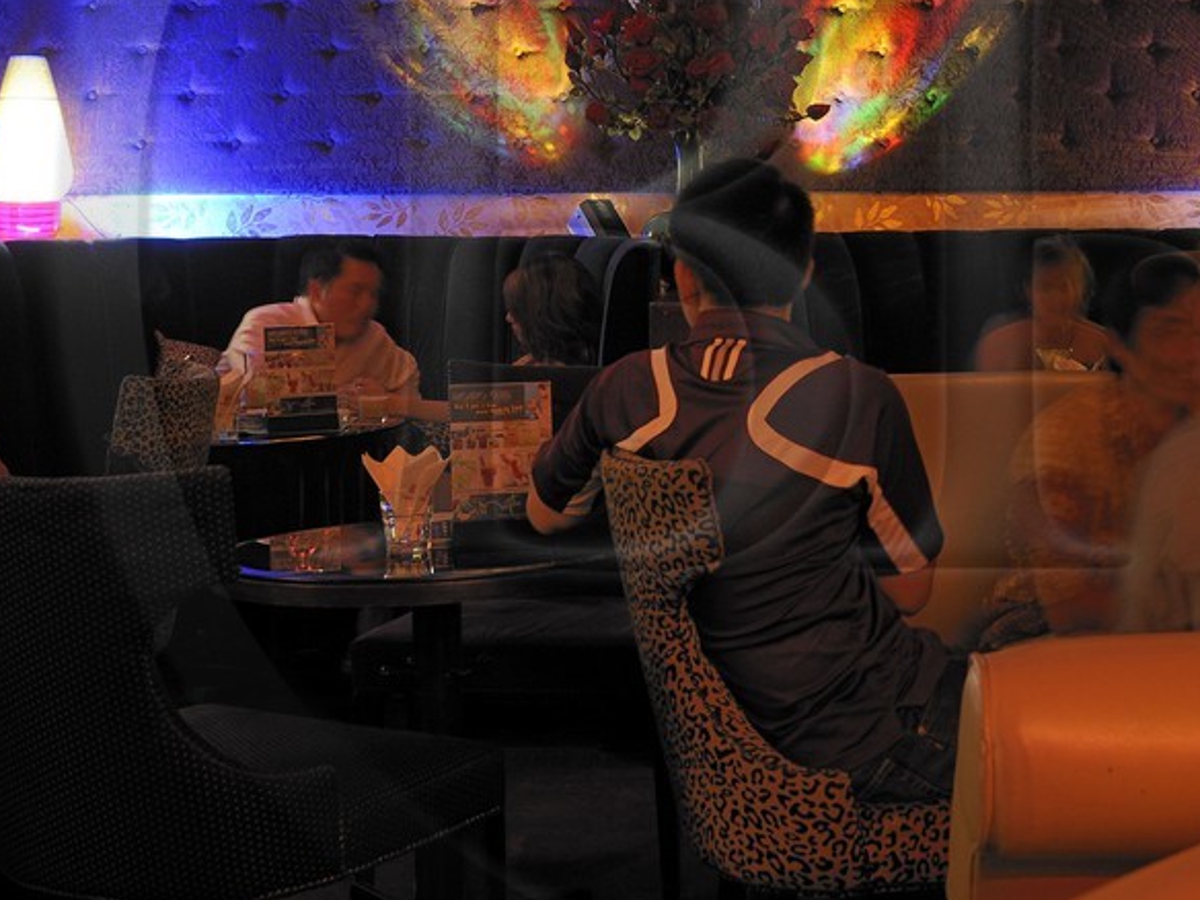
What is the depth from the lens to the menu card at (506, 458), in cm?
393.0
